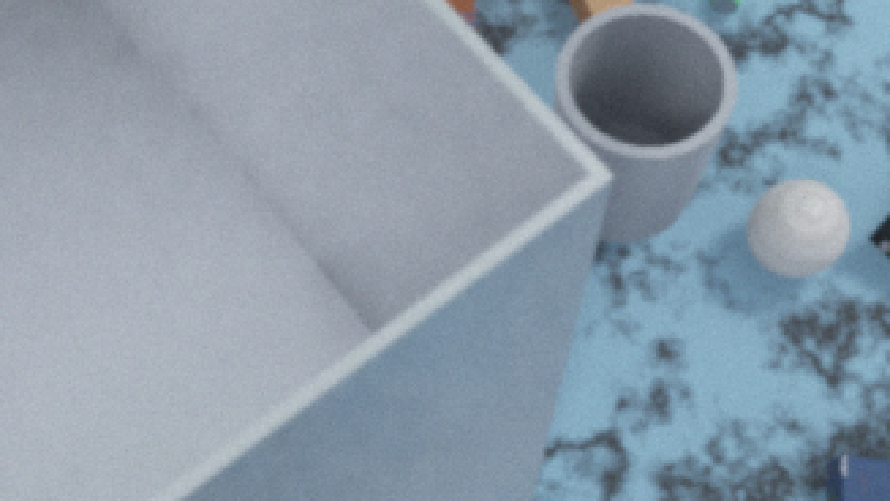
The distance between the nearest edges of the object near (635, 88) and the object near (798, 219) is 26 millimeters.
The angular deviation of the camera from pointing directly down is 25 deg.
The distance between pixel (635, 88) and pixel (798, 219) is 96 millimeters.
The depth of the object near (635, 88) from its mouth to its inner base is 77 millimeters.
